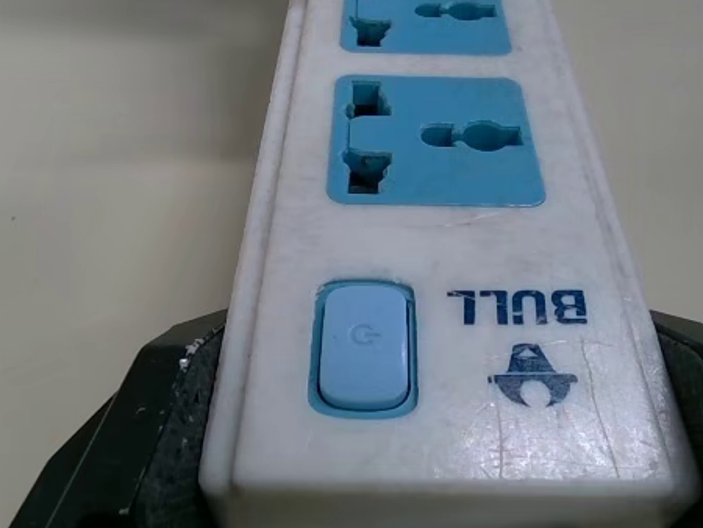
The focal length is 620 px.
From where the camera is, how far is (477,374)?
0.07 m

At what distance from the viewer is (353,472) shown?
0.217ft

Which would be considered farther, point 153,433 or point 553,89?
point 553,89

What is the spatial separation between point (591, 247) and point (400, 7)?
0.07 m

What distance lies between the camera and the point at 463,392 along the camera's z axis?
7.1cm

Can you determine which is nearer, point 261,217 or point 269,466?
point 269,466

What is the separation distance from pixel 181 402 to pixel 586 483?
4.5 centimetres

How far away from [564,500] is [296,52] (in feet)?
0.31

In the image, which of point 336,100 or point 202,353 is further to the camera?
point 336,100

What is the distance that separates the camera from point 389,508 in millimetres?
67

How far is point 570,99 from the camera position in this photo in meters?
0.11

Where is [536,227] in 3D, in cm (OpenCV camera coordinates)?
(2.6, -0.5, 8.7)

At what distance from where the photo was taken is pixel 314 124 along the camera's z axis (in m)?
0.10

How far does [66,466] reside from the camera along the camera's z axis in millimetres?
62

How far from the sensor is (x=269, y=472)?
6.6 cm

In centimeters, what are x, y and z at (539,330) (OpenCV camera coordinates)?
(2.3, 0.8, 7.6)

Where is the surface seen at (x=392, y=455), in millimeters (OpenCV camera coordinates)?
(5, 21, 67)

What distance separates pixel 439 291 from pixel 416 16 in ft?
0.23

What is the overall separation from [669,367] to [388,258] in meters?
0.04

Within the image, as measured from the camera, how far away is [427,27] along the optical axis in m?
0.12

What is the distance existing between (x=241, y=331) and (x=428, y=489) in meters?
0.03
